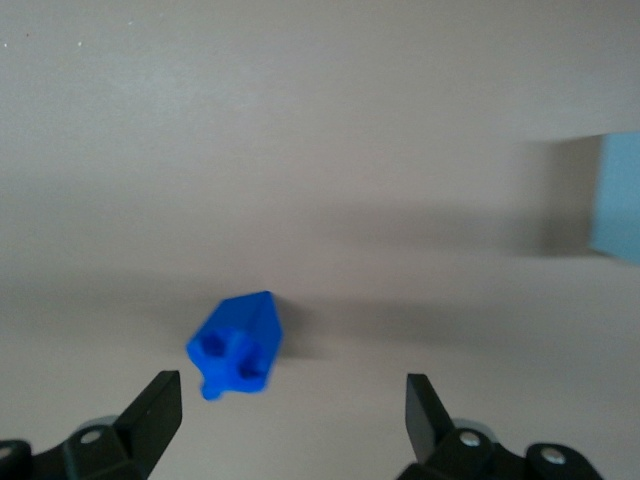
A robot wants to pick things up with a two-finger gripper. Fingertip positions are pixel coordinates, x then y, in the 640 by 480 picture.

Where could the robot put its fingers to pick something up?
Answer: [[184, 321], [282, 383]]

